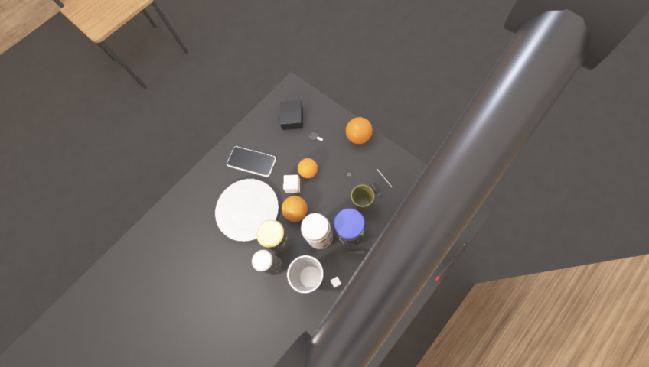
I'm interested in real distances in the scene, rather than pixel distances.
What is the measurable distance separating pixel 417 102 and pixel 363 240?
136.4 cm

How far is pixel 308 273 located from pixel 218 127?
58.14 inches

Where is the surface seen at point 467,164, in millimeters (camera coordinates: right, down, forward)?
(126, -17, 293)

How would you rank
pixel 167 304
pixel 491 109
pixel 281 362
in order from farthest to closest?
pixel 167 304 → pixel 281 362 → pixel 491 109

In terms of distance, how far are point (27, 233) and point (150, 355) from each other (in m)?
1.706

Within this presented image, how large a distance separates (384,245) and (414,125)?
70.86 inches

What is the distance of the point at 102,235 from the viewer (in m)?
1.942

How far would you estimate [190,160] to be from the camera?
6.758ft

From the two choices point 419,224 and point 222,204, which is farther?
point 222,204

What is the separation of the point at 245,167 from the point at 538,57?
2.957ft

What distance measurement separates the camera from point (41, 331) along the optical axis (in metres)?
0.956

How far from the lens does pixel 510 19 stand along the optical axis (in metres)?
0.312

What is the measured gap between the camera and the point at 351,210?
883 mm

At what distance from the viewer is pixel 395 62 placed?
2.171 meters

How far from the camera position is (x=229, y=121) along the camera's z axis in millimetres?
2131

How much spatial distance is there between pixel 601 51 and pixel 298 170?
0.801 metres

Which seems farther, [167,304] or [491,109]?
[167,304]

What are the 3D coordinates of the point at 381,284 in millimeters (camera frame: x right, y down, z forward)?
(53, 94, 310)

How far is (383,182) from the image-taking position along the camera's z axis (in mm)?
1016

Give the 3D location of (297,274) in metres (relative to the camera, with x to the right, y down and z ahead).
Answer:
(-0.075, 0.250, 0.916)

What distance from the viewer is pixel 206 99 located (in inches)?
86.91

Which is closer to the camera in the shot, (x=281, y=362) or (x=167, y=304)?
(x=281, y=362)

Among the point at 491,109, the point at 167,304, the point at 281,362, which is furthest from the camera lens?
the point at 167,304
